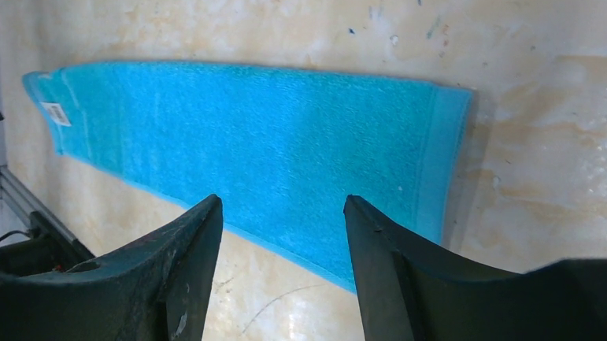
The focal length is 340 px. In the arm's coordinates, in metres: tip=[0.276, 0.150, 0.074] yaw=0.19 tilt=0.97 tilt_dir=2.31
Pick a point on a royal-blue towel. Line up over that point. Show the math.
Royal-blue towel: pixel (283, 139)
Spot straight below the gripper: (346, 184)
Error right in the image ≈ -0.046 m
Error up in the image ≈ 0.023 m
Image right, in the arm's axes = (cos(yaw), sin(yaw)) = (cos(0.19), sin(0.19)) = (0.982, 0.189)
Image up, in the arm's axes = (-sin(yaw), cos(yaw)) = (-0.189, 0.982)
Move = error right * image right + error up * image up = -0.046 * (0.982, 0.189) + 0.023 * (-0.189, 0.982) = (-0.050, 0.014) m
Target = tip + move = (0.276, 0.150) + (-0.050, 0.014) = (0.226, 0.164) m
Length of the move = sqrt((-0.050)^2 + 0.014^2) = 0.052 m
Lined up before the move (within 0.02 m)? 0.052 >= 0.02, so no
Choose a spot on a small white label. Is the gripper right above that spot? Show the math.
Small white label: pixel (54, 109)
Spot straight below the gripper: (346, 184)
Error right in the image ≈ -0.398 m
Error up in the image ≈ 0.051 m
Image right, in the arm's axes = (cos(yaw), sin(yaw)) = (cos(0.19), sin(0.19)) = (0.982, 0.189)
Image up, in the arm's axes = (-sin(yaw), cos(yaw)) = (-0.189, 0.982)
Move = error right * image right + error up * image up = -0.398 * (0.982, 0.189) + 0.051 * (-0.189, 0.982) = (-0.400, -0.025) m
Target = tip + move = (0.276, 0.150) + (-0.400, -0.025) = (-0.124, 0.125) m
Length of the move = sqrt((-0.400)^2 + (-0.025)^2) = 0.401 m
Lined up (within 0.02 m)? 0.401 >= 0.02, so no
